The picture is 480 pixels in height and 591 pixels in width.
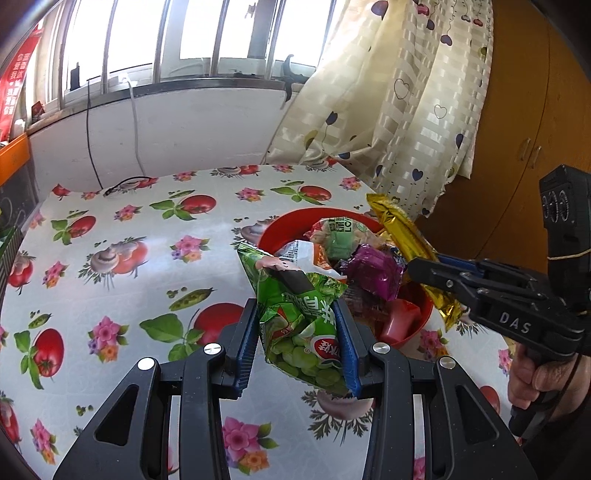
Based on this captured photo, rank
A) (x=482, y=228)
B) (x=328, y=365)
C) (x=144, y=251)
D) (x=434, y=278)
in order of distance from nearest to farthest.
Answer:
(x=328, y=365) < (x=434, y=278) < (x=144, y=251) < (x=482, y=228)

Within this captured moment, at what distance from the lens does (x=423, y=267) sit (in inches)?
5.92

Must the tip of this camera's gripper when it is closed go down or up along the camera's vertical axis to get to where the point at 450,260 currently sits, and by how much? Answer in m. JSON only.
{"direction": "up", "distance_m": 0.024}

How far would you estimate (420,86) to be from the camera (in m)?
0.49

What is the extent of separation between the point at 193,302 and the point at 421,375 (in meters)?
0.23

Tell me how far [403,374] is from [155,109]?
0.61 meters

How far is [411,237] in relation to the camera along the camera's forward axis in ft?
0.55

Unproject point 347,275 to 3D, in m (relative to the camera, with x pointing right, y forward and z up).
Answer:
(0.054, 0.228, -0.028)

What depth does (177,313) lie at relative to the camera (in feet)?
0.72

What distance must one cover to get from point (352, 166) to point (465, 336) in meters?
0.50

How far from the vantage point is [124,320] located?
7.62 inches

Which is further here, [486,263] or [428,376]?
[486,263]

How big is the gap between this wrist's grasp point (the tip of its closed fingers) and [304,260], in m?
0.09

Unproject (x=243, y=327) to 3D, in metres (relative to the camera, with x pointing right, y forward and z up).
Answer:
(-0.022, 0.091, -0.034)

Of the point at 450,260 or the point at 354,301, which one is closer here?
the point at 450,260

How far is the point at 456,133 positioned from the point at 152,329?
3.337ft

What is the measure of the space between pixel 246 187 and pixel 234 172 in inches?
3.13

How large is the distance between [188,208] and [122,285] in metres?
0.19

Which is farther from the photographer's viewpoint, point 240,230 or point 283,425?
point 240,230

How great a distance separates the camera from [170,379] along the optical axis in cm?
6.2

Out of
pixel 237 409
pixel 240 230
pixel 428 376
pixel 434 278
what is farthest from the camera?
pixel 240 230

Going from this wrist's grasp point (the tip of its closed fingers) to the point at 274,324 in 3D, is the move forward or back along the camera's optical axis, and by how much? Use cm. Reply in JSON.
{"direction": "back", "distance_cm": 3.4}

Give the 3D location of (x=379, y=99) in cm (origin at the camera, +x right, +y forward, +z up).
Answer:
(23.6, 49.4, 40.9)

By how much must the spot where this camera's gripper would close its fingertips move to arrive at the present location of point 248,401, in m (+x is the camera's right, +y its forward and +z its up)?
(-0.040, 0.037, -0.103)

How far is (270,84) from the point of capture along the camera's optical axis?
1.531 ft

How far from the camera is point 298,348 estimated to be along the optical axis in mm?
95

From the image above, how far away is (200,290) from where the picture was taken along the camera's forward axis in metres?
0.25
